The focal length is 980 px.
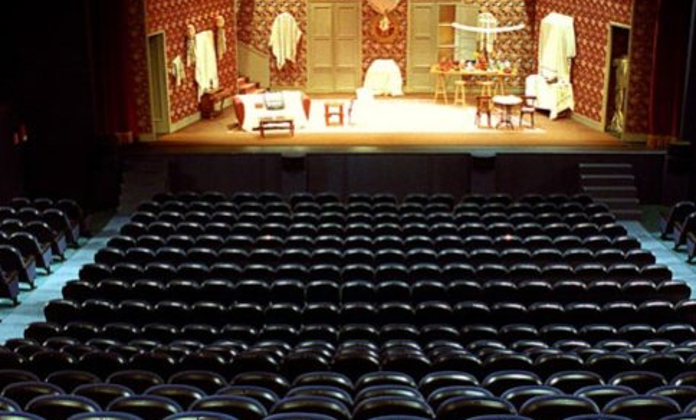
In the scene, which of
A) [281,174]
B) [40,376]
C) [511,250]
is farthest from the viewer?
[281,174]

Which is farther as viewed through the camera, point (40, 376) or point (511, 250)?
point (511, 250)

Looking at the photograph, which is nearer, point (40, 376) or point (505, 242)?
point (40, 376)

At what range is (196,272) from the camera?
33.8 ft

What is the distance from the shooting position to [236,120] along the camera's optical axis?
19810mm

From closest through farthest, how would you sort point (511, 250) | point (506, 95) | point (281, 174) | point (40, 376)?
1. point (40, 376)
2. point (511, 250)
3. point (281, 174)
4. point (506, 95)

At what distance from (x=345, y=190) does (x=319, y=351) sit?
9.27m

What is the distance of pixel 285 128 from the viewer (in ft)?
60.4

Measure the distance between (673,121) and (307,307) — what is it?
10094 millimetres

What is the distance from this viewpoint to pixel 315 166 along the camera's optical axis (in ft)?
55.0

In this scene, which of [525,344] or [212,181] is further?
[212,181]

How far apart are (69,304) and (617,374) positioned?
525 centimetres

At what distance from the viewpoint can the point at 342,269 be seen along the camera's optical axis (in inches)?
404

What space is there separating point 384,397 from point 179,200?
9.21 m

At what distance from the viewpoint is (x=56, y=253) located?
1355 cm

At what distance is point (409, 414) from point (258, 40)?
18111 mm

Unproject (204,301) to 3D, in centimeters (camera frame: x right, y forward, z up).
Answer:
(-140, 967, -90)

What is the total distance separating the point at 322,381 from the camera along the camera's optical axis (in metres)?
6.73

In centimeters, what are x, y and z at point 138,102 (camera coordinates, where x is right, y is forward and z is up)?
(-379, 1815, 194)

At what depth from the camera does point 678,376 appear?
6.71 m

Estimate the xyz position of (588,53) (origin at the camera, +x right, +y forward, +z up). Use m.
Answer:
(4.79, 19.42, 3.10)

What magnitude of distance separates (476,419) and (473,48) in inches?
722

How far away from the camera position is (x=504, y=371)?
22.2 ft
